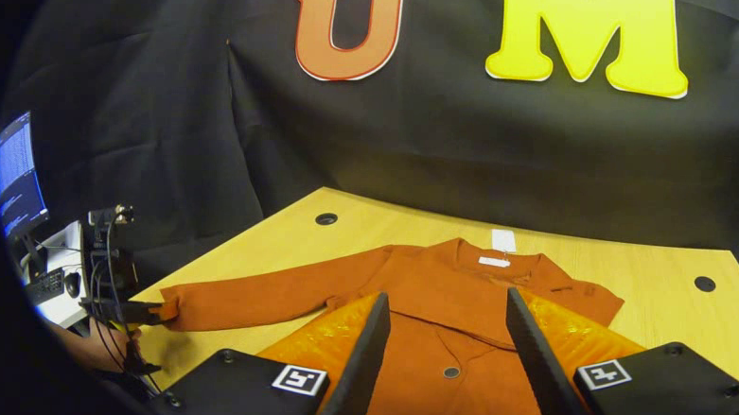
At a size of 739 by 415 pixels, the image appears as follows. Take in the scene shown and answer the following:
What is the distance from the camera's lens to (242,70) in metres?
0.743

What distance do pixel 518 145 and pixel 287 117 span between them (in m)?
0.566

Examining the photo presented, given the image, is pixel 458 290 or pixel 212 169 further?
pixel 212 169

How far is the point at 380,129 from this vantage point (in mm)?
617

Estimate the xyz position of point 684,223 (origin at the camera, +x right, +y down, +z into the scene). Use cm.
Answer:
(61.8, 6.9, 36.3)

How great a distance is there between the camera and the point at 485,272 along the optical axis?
0.507 m

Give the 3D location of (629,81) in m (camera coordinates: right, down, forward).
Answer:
(0.402, -0.221, 0.307)

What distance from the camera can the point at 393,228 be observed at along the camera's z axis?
2.236 ft

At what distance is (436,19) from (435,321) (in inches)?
23.06

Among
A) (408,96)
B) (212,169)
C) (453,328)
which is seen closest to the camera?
(453,328)

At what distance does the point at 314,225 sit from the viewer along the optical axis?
728mm

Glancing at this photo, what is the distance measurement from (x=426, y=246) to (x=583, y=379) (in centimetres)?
55.5

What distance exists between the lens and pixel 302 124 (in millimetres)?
724

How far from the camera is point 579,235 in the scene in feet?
1.745

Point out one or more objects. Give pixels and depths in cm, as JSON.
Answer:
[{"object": "rust-orange shirt", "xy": [453, 352], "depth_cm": 36.0}, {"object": "white tag", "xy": [503, 240], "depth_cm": 58.5}, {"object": "light wooden table", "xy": [661, 300], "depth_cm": 31.4}]

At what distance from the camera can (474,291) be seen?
1.521ft

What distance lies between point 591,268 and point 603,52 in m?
0.447

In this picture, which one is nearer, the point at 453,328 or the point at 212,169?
the point at 453,328
